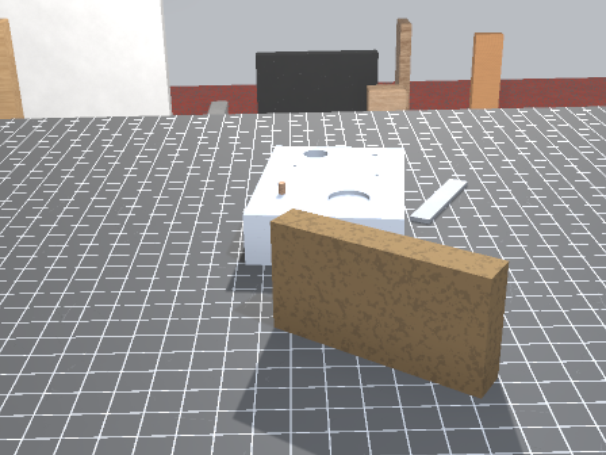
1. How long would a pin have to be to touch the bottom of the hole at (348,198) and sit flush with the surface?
0.4 cm
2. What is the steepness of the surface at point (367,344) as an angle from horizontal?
90°
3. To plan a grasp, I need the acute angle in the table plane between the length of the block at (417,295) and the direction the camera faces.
55°
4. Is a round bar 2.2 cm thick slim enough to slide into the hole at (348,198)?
yes
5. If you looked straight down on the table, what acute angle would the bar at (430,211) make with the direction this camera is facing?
29°
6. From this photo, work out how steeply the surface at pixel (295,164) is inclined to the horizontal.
0°
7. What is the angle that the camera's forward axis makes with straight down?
66°
